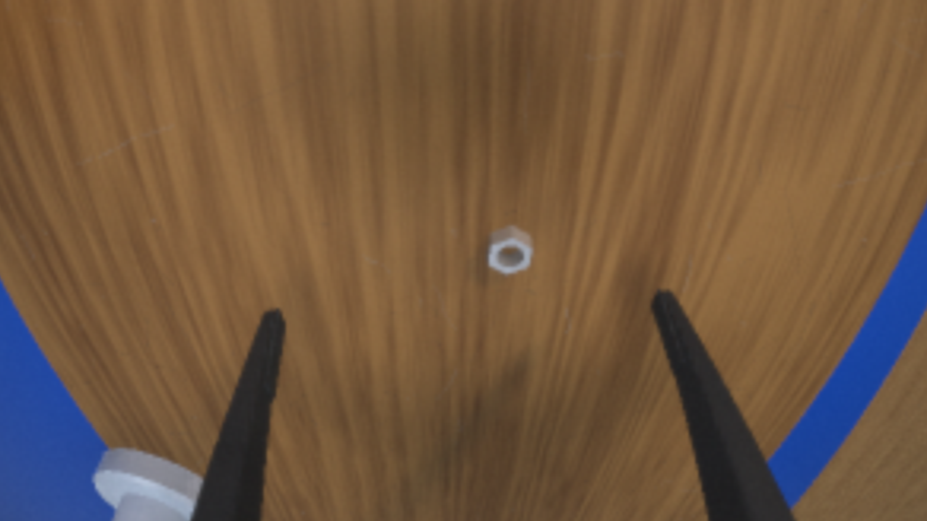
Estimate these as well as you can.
**Question:** The nut vs the spot at (515, 61), closer to tool tip? Reply in plain English.
**Answer:** Weighing the nut against the spot at (515, 61), the one closer to the hand is the nut.

**Question:** if the hand moves 30 mm straight ahead, does it still fall short of the spot at (71, 249)
Reply YES or NO.
**Answer:** YES.

**Question:** how far left-right is the spot at (71, 249) relative to the hand
Reply in plain English.
**Answer:** Compared with the fingertips, the spot at (71, 249) sits off to the side by 154 mm left.

